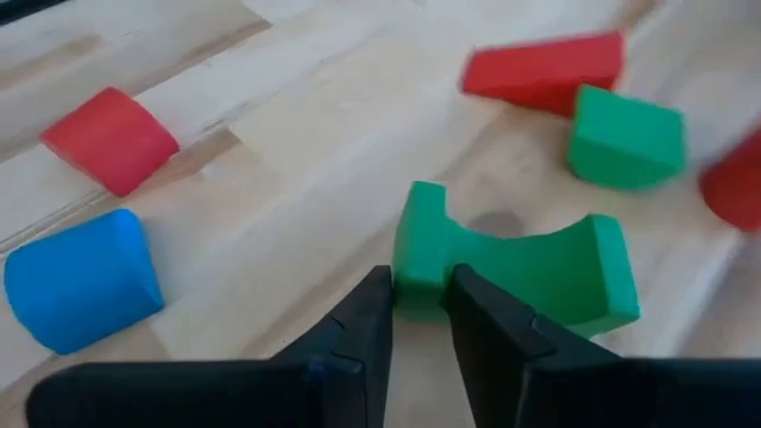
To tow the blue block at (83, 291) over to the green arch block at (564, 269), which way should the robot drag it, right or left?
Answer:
right
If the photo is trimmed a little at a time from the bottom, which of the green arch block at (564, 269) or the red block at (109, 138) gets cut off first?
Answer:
the green arch block
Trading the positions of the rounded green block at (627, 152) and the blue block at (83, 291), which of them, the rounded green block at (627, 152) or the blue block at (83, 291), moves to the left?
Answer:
the rounded green block
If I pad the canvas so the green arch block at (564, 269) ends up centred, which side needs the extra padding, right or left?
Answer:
right
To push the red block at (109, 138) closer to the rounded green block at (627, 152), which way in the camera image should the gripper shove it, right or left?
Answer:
right
